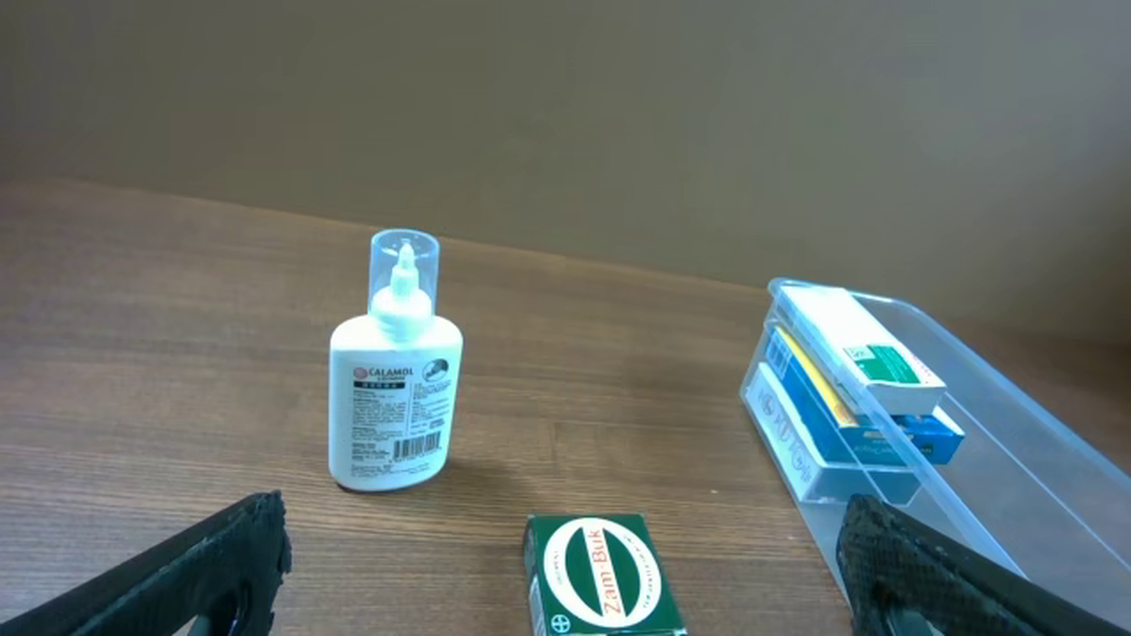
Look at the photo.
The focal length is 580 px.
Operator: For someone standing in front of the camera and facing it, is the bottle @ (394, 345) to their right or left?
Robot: right
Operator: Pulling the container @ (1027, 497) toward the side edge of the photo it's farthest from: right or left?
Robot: left
